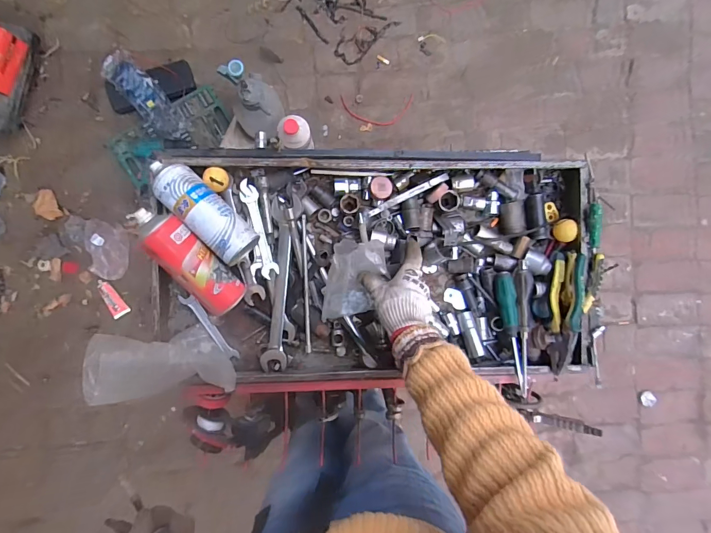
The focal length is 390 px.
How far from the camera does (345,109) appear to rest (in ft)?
4.23

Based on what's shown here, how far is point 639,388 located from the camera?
136.8 cm

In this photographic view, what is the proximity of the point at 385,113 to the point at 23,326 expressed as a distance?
1.40 m

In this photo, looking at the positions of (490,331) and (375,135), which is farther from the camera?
(375,135)

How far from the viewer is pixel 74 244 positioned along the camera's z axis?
4.165 feet

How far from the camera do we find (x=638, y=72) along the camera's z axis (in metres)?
1.22

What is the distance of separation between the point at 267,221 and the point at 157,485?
1.15 metres

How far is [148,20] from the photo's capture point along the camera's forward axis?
1269 mm

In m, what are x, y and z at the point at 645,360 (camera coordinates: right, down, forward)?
(1.006, 0.325, 1.339)

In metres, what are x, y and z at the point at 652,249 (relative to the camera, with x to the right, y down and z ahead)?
(0.971, -0.055, 1.263)

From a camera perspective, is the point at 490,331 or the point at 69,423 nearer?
the point at 490,331

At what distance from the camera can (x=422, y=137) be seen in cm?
128.6

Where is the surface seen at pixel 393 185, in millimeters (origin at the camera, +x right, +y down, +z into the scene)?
(62, -133, 638)

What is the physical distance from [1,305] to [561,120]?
1.95 m

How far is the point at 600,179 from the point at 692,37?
19.69 inches

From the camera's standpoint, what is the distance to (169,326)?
25.22 inches

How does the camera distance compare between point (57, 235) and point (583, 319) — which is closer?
point (583, 319)

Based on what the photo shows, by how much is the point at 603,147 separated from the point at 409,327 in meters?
1.16

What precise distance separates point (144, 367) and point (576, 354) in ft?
2.13

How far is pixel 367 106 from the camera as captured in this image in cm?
128.9

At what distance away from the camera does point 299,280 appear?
2.106 feet
